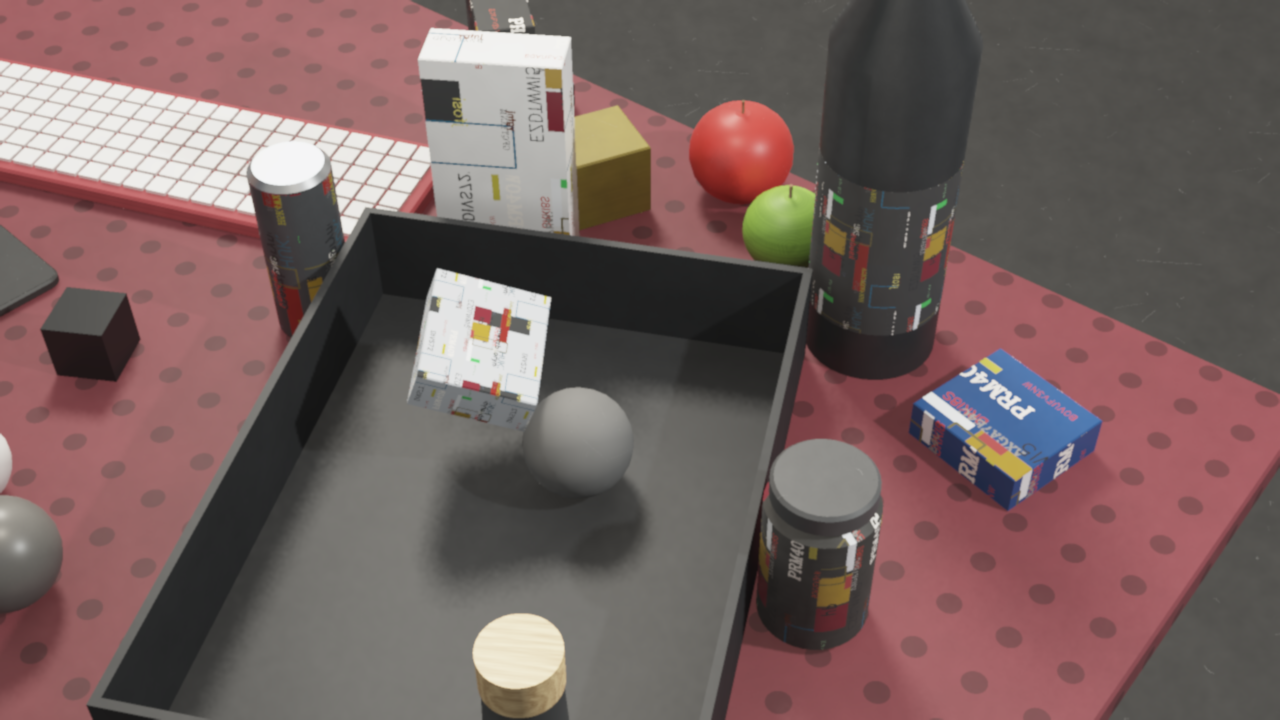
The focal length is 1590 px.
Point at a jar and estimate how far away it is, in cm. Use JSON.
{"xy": [818, 543], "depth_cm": 82.2}
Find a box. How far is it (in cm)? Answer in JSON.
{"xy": [1004, 428], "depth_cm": 97.3}
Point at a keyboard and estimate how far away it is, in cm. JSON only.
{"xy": [182, 150], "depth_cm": 120.4}
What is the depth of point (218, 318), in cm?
109.3
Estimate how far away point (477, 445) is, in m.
1.001
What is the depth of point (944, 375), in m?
1.047
